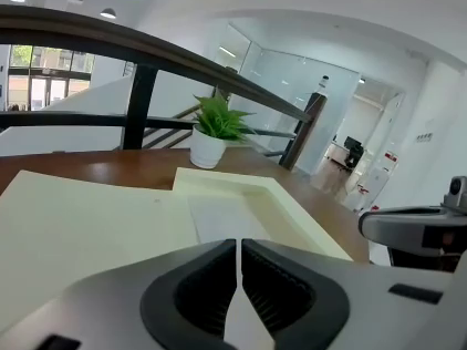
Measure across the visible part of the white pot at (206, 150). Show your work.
Actual span: about 8.7 cm
Opposite edges: (190, 144), (221, 158)
Span in pixels = sqrt((221 - 190)^2 + (158 - 144)^2) = 34 px
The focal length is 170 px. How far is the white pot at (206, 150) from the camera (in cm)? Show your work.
Distance = focal length * actual span / span in pixels = 170 * 8.7 / 34 = 43.5 cm
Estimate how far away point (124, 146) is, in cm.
44.1
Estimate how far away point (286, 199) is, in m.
0.331
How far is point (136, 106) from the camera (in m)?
0.411
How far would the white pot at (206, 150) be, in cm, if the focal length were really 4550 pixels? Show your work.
Distance = focal length * actual span / span in pixels = 4550 * 8.7 / 34 = 1164.3 cm
